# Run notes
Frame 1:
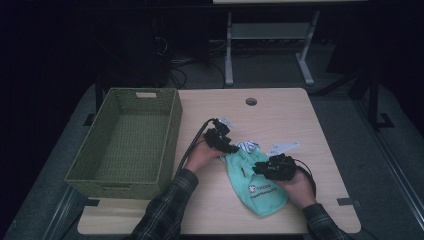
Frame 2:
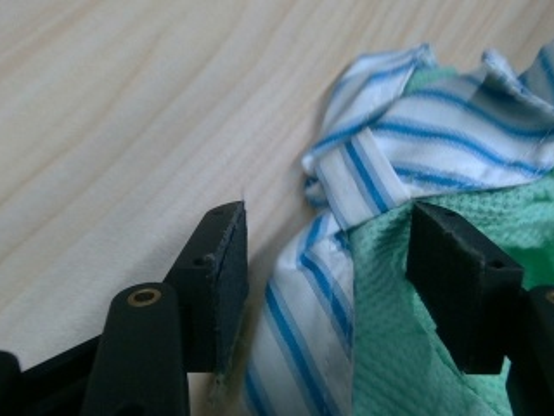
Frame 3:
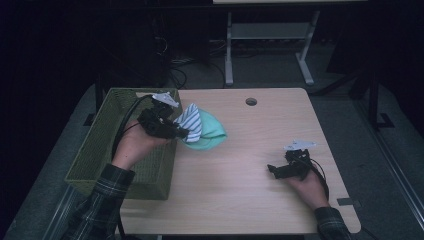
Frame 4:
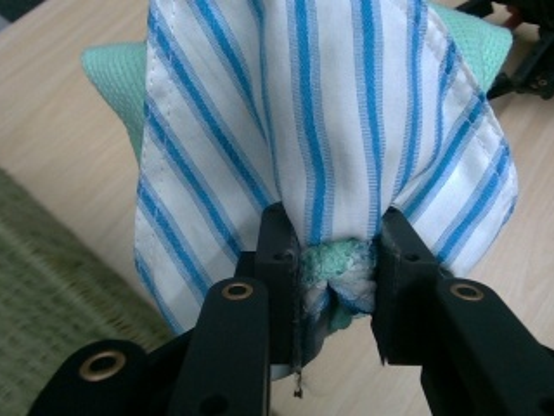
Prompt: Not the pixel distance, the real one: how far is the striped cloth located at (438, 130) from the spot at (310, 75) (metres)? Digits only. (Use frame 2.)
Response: 0.069

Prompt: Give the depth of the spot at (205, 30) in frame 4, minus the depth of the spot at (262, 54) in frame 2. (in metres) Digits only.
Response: -0.052

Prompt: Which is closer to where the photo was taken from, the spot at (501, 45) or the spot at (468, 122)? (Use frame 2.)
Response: spot at (468, 122)

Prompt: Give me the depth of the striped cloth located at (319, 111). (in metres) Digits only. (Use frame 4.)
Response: 0.082

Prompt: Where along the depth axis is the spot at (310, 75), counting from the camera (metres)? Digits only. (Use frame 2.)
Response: 0.148

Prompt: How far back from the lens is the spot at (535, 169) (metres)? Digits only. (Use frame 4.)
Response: 0.331

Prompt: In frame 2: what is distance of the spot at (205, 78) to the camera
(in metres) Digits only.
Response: 0.142

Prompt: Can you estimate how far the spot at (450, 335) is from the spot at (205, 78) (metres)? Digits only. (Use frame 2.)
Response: 0.118

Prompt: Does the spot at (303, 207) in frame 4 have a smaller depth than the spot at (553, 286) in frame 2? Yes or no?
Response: No.

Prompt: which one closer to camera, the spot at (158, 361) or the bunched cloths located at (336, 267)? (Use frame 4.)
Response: spot at (158, 361)

